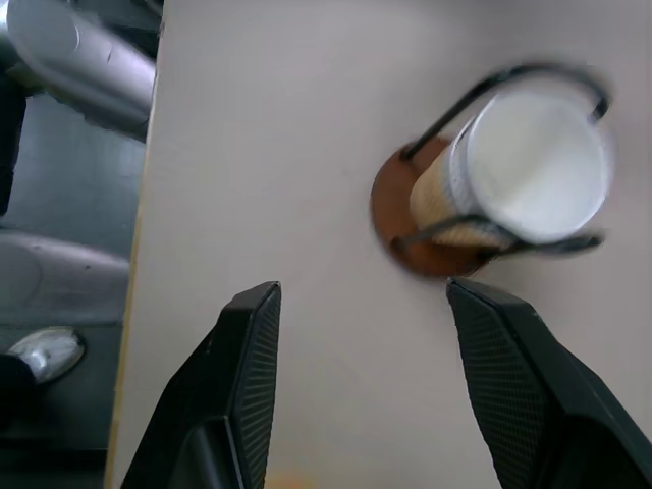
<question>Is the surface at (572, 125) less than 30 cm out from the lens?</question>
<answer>yes</answer>
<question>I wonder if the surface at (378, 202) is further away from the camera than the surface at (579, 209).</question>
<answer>yes</answer>
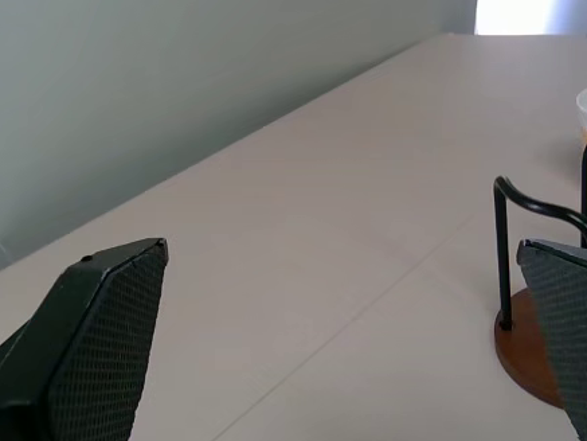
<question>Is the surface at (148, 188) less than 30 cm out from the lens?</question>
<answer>no</answer>
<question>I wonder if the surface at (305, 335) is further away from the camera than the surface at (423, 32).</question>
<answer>no</answer>
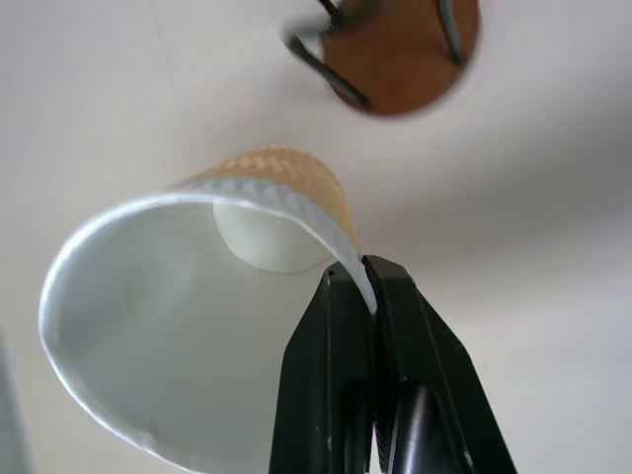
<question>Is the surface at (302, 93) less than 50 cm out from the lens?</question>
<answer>yes</answer>
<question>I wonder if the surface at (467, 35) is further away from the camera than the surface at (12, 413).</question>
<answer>no</answer>
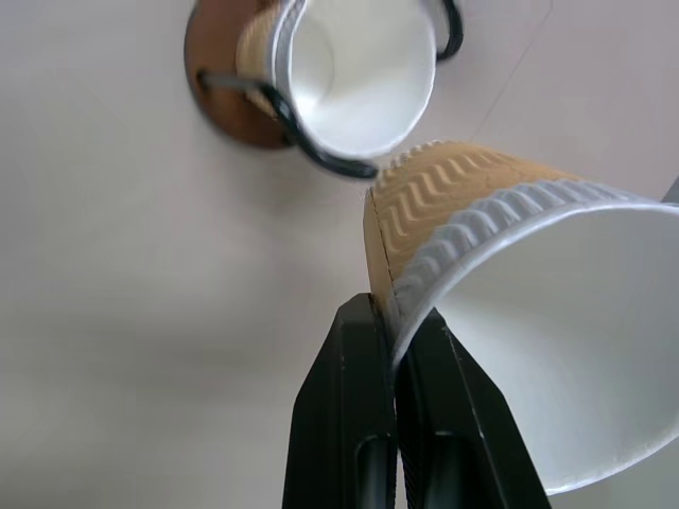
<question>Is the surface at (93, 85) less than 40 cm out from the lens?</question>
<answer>yes</answer>
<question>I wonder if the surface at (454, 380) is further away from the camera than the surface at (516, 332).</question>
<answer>no</answer>
